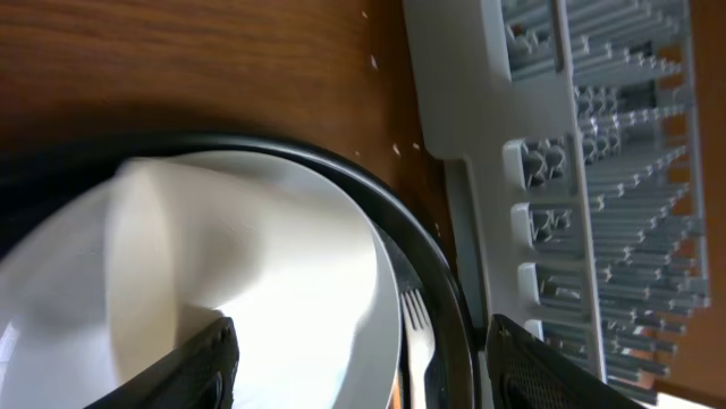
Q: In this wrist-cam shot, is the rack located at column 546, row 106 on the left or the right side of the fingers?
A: Right.
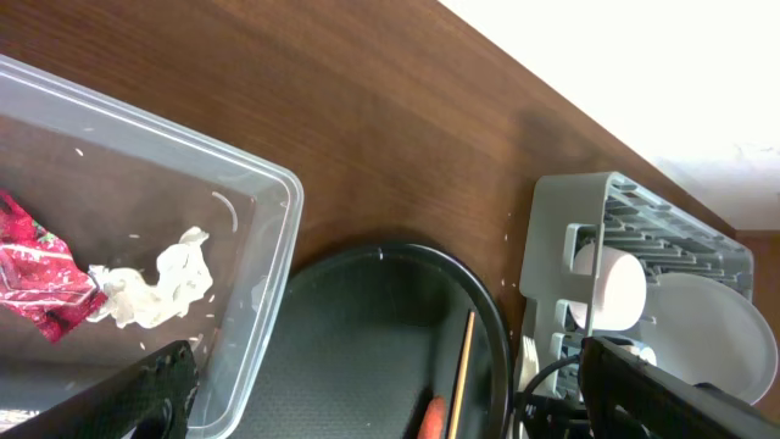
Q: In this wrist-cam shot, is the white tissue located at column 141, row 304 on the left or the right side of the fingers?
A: Left.
